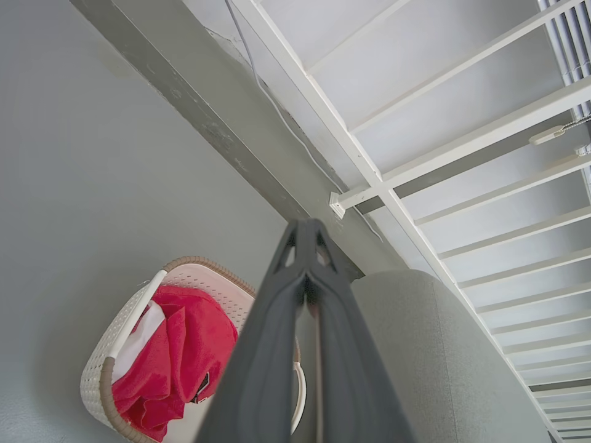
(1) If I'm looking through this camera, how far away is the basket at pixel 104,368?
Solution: The basket at pixel 104,368 sits about 30.4 centimetres away.
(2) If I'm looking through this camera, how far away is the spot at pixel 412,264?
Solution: The spot at pixel 412,264 sits about 140.0 centimetres away.
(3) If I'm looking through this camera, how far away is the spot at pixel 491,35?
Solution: The spot at pixel 491,35 sits about 79.0 centimetres away.
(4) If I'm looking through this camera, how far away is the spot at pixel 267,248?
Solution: The spot at pixel 267,248 sits about 77.1 centimetres away.
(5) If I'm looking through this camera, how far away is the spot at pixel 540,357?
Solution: The spot at pixel 540,357 sits about 131.3 centimetres away.
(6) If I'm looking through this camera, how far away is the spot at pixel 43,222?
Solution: The spot at pixel 43,222 sits about 41.9 centimetres away.
